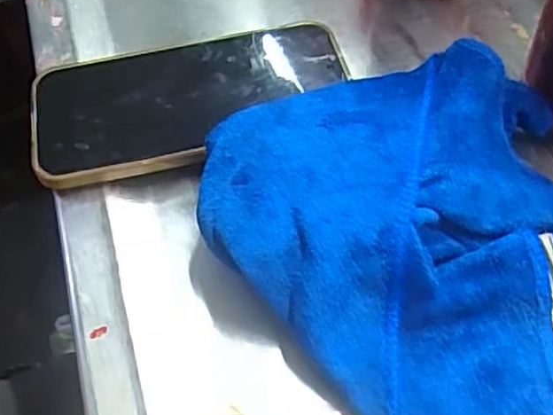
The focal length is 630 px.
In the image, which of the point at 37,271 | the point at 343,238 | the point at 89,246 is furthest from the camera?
the point at 37,271

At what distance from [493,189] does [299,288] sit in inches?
3.54

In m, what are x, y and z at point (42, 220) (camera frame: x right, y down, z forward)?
(-0.437, 0.024, 1.156)

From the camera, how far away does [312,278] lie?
0.774 ft

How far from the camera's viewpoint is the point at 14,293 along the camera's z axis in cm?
115.1

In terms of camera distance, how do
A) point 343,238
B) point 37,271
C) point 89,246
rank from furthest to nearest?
point 37,271 → point 89,246 → point 343,238

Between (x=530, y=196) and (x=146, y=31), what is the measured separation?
237 millimetres

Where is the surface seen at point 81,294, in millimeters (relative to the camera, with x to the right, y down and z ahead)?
(-84, 37, 266)

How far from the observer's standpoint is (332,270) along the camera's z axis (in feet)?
0.772

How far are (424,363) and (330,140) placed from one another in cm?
9.5

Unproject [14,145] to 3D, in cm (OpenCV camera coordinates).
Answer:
(-47.0, -11.1, 110.8)

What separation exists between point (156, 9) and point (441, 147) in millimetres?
207

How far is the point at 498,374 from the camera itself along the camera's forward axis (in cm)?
24.3

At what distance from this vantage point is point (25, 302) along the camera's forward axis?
3.770 feet

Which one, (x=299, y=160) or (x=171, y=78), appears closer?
(x=299, y=160)

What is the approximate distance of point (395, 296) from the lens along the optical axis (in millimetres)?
235

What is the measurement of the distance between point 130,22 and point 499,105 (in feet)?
0.726

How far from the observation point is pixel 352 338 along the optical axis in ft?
0.775

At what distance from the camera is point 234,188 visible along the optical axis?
0.256 metres

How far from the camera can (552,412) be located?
0.234m

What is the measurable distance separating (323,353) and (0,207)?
105.0 cm

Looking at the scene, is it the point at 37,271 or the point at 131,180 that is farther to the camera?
the point at 37,271
